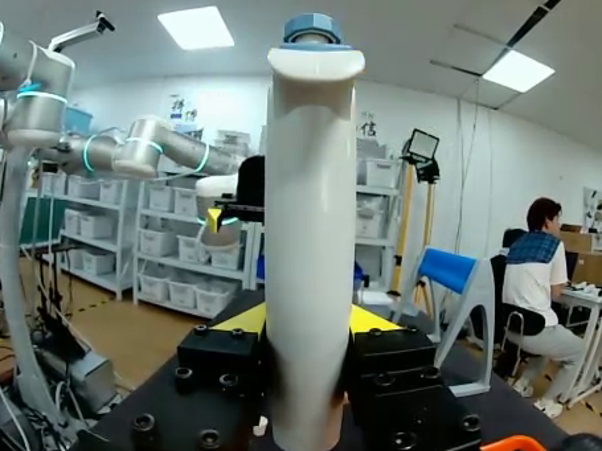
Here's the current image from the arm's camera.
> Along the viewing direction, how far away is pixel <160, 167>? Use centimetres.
The depth is 236 cm.
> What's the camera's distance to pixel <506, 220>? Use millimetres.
About 2611 mm from the camera.
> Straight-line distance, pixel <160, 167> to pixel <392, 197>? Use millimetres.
It's about 2146 mm.
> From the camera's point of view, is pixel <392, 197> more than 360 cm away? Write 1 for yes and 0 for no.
0
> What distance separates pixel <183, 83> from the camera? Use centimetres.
Around 287 cm.
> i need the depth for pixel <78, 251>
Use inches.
Depth: 99 in.
